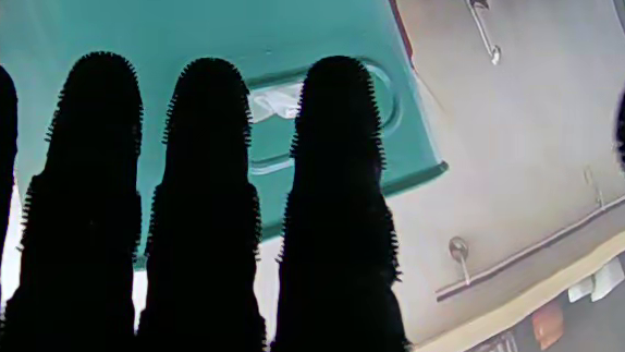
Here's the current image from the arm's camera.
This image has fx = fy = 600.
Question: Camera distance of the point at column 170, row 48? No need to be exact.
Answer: That's 0.20 m.

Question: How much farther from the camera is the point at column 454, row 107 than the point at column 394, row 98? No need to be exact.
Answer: About 0.60 m further away.

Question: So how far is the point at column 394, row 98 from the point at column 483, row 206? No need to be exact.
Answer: ~0.64 m

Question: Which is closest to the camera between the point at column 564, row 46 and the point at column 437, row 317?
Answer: The point at column 437, row 317 is the nearer one.

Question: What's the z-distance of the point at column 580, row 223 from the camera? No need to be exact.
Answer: Somewhere near 0.99 m.

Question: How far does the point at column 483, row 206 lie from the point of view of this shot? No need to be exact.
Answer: Approximately 0.86 m.

